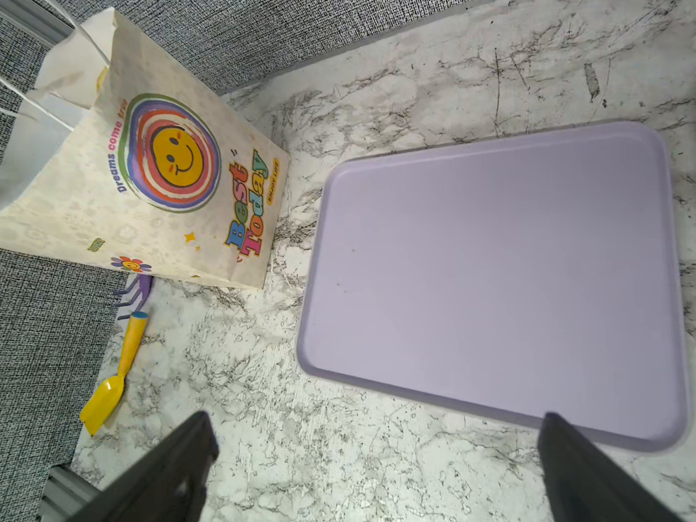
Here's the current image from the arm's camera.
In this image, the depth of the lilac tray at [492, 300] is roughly 13.2 inches.
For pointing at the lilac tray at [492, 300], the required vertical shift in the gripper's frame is down.
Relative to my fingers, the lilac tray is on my right.
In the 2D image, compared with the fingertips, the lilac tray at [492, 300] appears higher.
